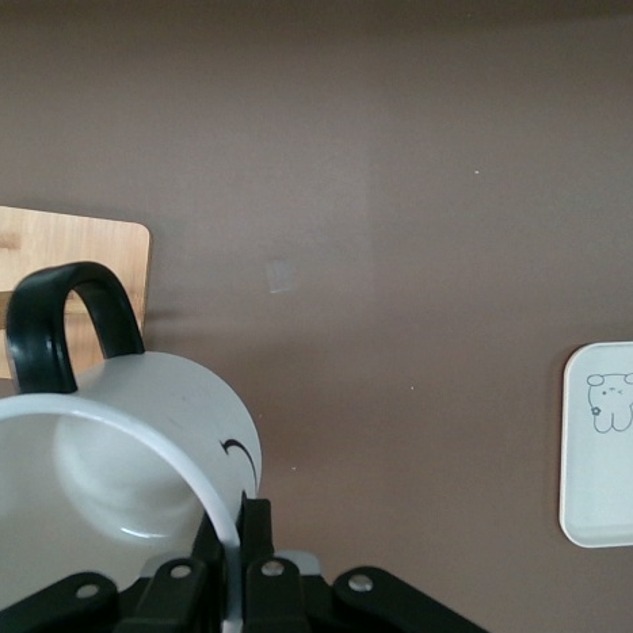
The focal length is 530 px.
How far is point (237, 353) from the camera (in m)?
0.52
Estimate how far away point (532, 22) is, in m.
0.50
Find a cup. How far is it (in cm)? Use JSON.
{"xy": [65, 477], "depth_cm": 20.0}
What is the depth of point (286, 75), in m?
0.49
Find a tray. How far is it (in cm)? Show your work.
Position in the image: (630, 460)
Endpoints: (630, 342), (630, 544)
Size in pixels = 544 − 342 = 202 px
Physical size ≈ 21.8 cm
Depth = focal length × physical size / size in pixels = 530 × 21.8 / 202 = 57.2 cm
